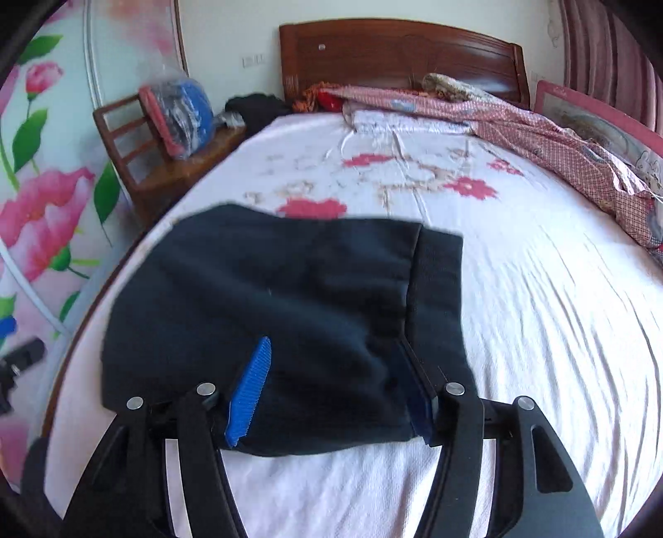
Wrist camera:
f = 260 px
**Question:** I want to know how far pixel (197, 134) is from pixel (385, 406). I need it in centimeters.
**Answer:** 123.6 cm

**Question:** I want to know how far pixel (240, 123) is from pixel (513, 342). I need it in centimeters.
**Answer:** 153.4 cm

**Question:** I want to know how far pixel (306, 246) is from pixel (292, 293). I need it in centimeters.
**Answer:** 4.3 cm

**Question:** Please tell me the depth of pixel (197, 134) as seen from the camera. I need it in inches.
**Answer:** 35.7 in

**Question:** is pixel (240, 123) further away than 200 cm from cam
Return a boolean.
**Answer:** false

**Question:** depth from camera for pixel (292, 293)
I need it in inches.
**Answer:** 6.9 in

